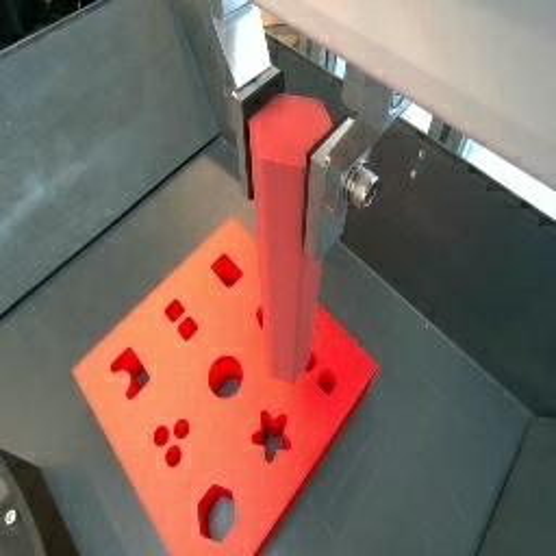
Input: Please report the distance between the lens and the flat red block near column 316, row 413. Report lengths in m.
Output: 0.333
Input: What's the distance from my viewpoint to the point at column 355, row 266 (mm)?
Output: 468
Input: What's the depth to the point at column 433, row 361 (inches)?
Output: 16.0
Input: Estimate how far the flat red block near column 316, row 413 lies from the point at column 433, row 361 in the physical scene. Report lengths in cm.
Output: 17.1
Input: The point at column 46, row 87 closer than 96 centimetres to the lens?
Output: yes
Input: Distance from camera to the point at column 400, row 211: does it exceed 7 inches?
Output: yes
